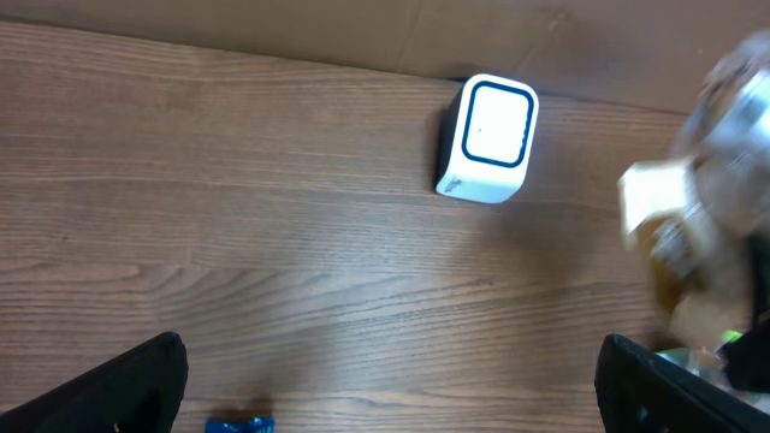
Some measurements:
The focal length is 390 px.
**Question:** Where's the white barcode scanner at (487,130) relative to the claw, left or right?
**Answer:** Right.

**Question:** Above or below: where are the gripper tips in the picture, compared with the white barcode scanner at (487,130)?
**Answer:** Below.

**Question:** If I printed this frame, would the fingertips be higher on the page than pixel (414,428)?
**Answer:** Yes.

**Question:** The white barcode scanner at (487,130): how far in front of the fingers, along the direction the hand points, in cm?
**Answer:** Roughly 34.4 centimeters.

